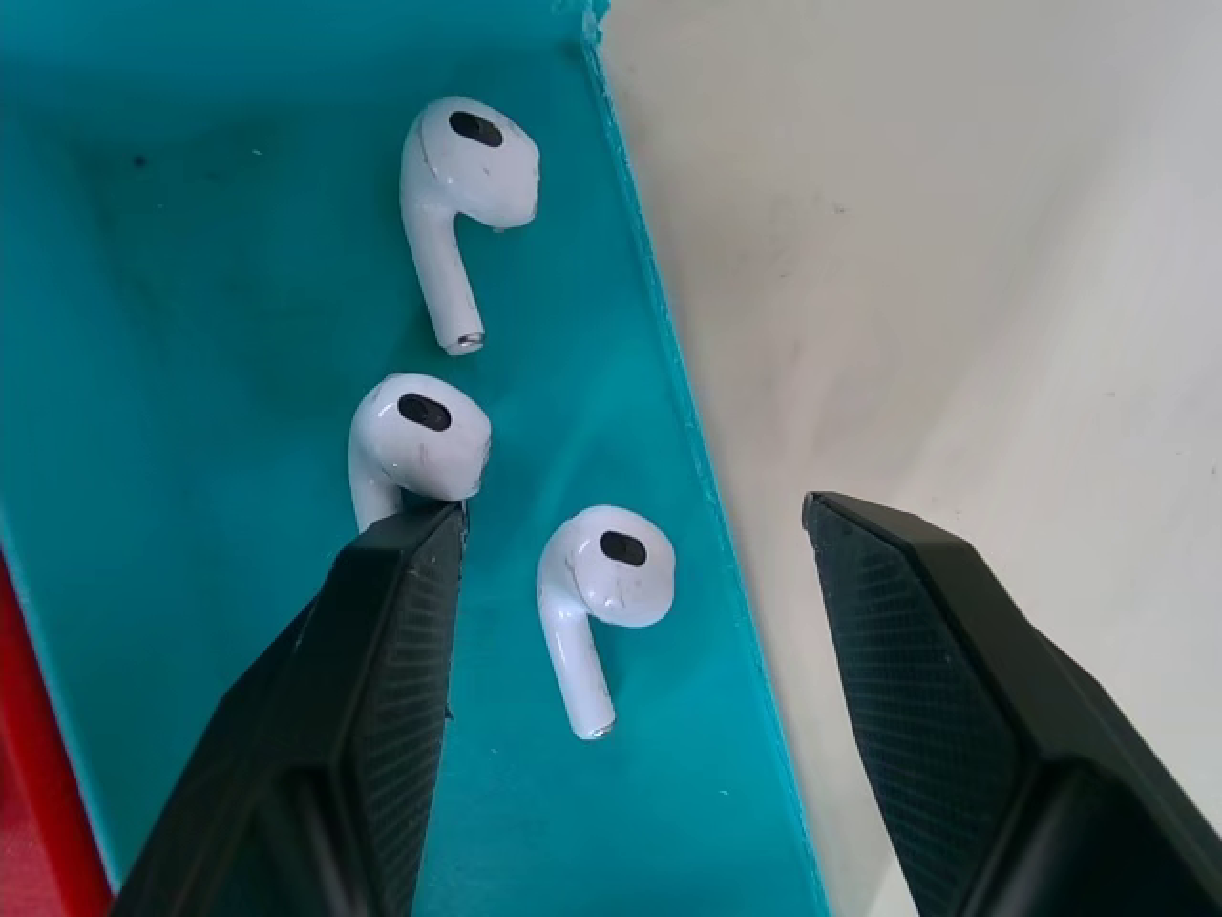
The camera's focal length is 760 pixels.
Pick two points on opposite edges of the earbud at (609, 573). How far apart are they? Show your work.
Physical size ≈ 2.7 cm
Edge pixels: (558, 679), (637, 516)
Size in pixels = √((637 − 558)² + (679 − 516)²) = 181 px
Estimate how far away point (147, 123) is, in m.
0.102
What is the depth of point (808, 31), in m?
0.123
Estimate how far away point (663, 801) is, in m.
0.119
